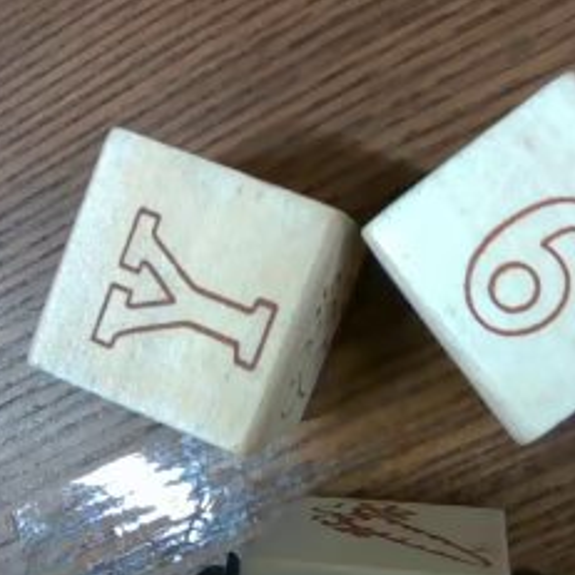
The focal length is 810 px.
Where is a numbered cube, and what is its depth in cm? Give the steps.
Location: (212, 260)
Endpoints: (151, 418), (242, 175)
Size in pixels = sqrt((242 - 151)^2 + (418 - 175)^2) = 259 px
True size: about 2.9 cm
Distance from the camera = focal length * true size / size in pixels = 810 * 2.9 / 259 = 9.1 cm
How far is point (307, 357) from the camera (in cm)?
10.3
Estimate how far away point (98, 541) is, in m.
0.125
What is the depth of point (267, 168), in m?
0.121
